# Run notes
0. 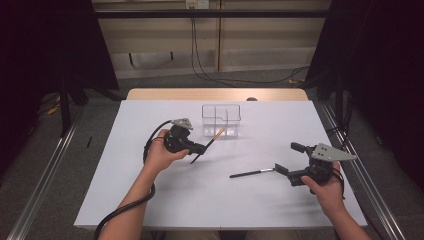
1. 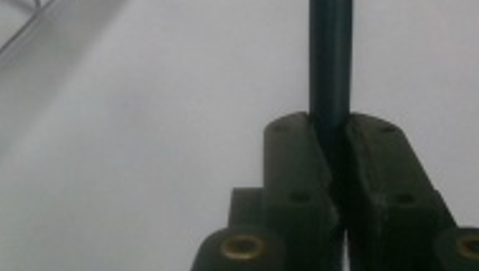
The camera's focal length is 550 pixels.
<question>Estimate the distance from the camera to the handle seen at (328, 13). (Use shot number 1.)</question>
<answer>From where the picture was taken, the handle seen at (328, 13) is about 8.9cm away.</answer>
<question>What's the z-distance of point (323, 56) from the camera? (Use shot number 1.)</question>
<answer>The distance between the camera and point (323, 56) comes out to 9.1cm.</answer>
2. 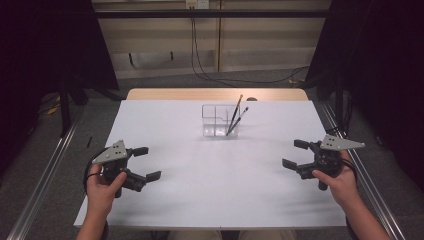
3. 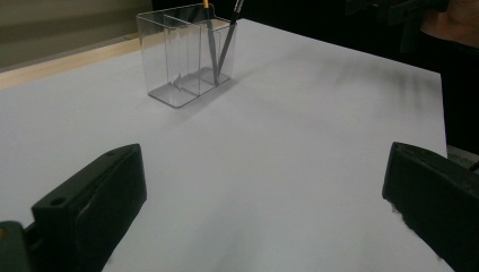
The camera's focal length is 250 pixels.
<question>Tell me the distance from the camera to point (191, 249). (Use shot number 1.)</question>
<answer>The camera is separated from point (191, 249) by 15.4cm.</answer>
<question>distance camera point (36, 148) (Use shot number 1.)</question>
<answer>The camera is separated from point (36, 148) by 16.0cm.</answer>
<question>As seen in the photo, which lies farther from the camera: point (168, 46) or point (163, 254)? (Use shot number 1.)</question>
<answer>Comparing point (168, 46) with point (163, 254), the object at greater depth is point (168, 46).</answer>
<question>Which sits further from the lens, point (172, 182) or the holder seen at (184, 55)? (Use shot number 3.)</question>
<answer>Depth comparison of the holder seen at (184, 55) and point (172, 182): the farther is the holder seen at (184, 55).</answer>
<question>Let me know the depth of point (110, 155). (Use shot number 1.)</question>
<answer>Measured from the camera, point (110, 155) is 16.3cm away.</answer>
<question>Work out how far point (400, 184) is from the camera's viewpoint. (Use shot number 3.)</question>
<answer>The depth at point (400, 184) is 7.9cm.</answer>
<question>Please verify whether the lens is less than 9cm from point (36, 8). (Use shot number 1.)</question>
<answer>No.</answer>
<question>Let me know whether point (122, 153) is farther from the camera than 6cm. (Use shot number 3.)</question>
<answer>Yes.</answer>
